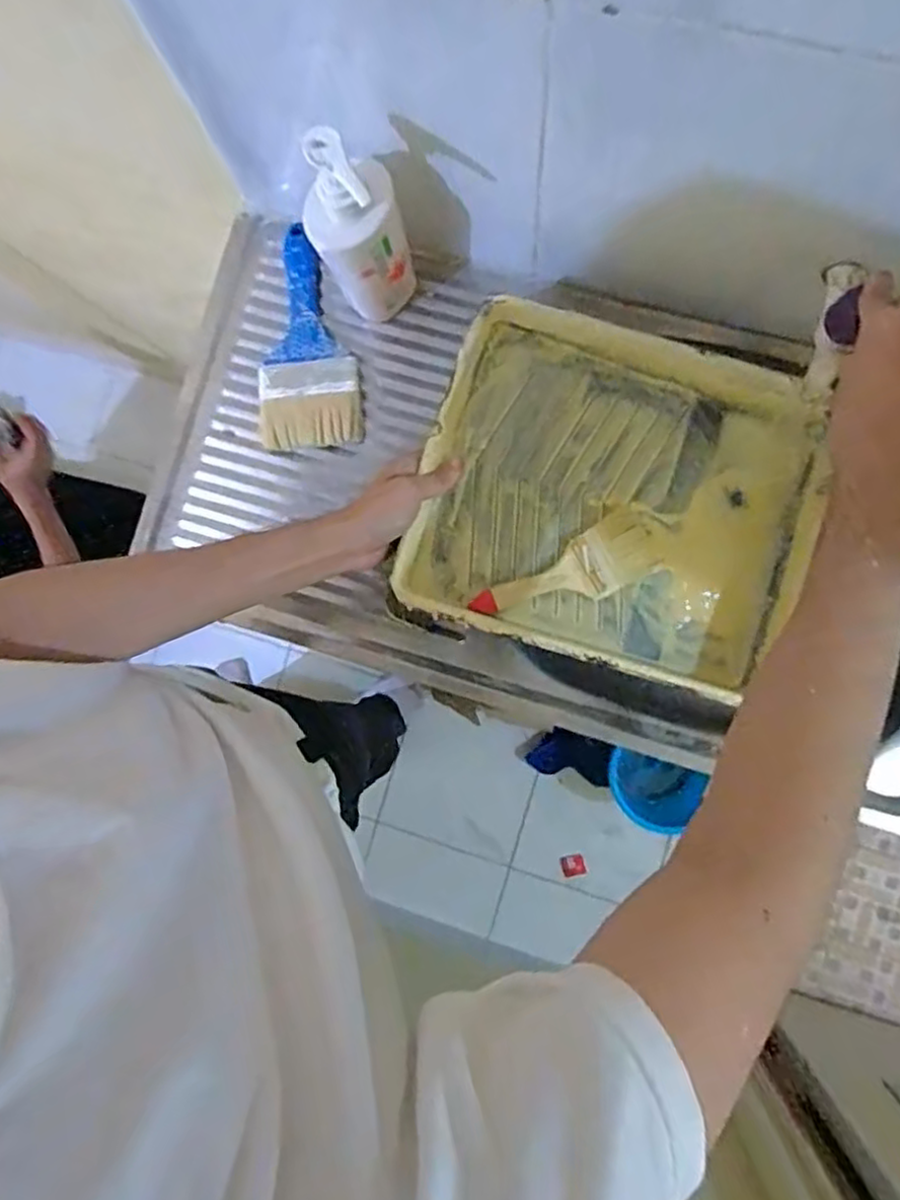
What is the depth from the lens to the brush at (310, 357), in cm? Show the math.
Opposite edges: (300, 224), (299, 451)
Physical size across the view ≈ 22.3 cm
Size in the image = sqrt((300 - 299)^2 + (451 - 224)^2) = 227 px
Focal length ≈ 710 px
Distance from the camera = focal length * physical size / size in the image = 710 * 22.3 / 227 = 69.7 cm
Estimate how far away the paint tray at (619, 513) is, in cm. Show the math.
Opposite edges: (427, 441), (811, 558)
Physical size across the view ≈ 35.6 cm
Size in the image = sqrt((811 - 427)^2 + (558 - 441)^2) = 401 px
Distance from the camera = focal length * physical size / size in the image = 710 * 35.6 / 401 = 63.0 cm
